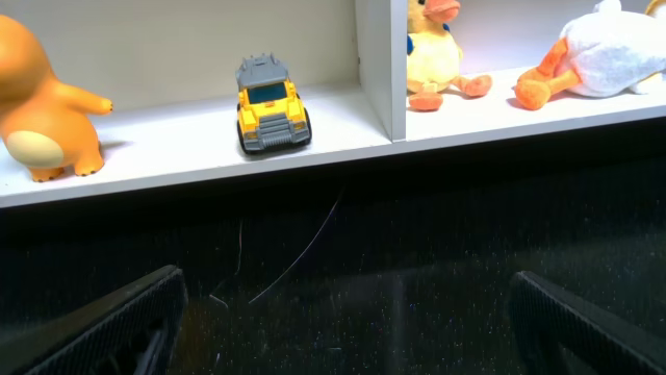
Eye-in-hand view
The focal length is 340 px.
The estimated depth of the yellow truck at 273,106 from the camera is 28.9 cm.
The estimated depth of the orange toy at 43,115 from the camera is 27.5 cm.
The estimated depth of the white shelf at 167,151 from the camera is 33.0 cm.
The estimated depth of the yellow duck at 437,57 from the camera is 34.1 cm.
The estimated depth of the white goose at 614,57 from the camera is 29.2 cm.
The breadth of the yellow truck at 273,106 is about 5.5 cm.
